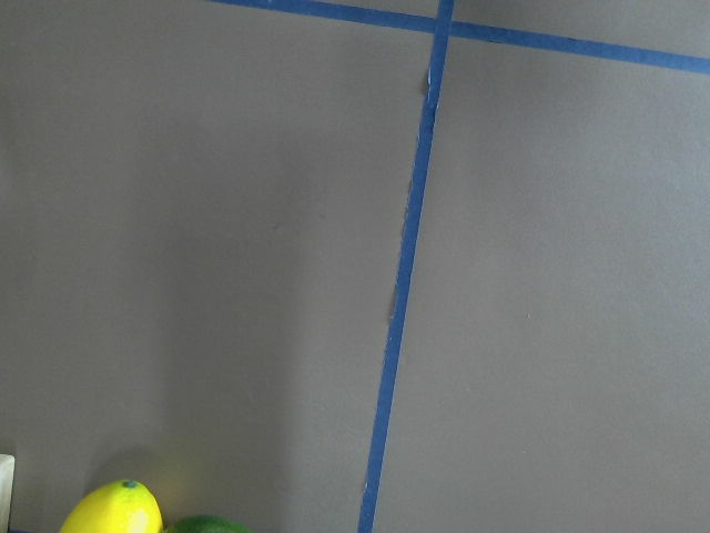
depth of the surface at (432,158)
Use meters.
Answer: approx. 0.353 meters
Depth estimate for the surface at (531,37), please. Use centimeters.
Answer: approx. 34.9 centimeters
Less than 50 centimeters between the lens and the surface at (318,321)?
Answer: yes
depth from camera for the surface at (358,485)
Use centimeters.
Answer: approx. 36.4 centimeters
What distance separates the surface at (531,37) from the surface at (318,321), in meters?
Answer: approx. 0.243 meters
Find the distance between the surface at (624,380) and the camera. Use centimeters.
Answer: approx. 36.0 centimeters
